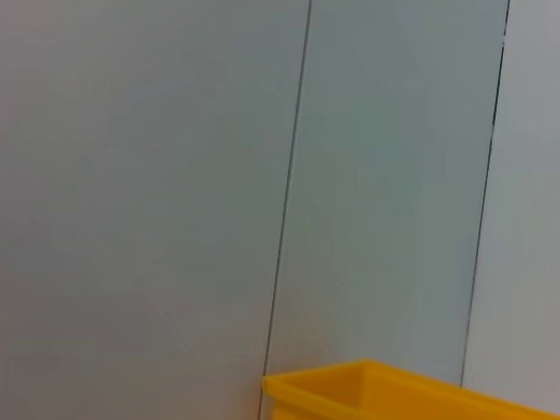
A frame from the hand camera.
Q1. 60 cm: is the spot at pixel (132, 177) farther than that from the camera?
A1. No

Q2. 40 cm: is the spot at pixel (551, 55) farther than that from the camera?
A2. Yes

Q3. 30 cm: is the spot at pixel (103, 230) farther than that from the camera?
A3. Yes

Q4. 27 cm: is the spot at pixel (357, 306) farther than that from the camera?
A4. Yes

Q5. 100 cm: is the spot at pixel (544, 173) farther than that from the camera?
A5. No

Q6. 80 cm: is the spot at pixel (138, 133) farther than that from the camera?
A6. No

